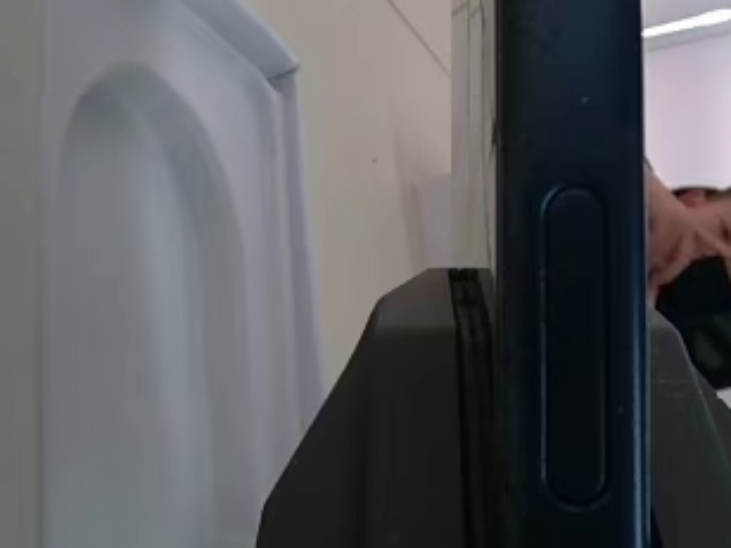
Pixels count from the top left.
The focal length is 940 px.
Is the surface at x=304, y=376 more in the foreground than the surface at x=440, y=413? True or false?
False.

Is the surface at x=243, y=278 more in the foreground than the surface at x=378, y=340? True or false?
False.

Is the surface at x=202, y=77 more in the foreground than the surface at x=506, y=62? True or false?
False.

Distance of the surface at x=262, y=290 from camera < 0.5 m? True or false?
True.

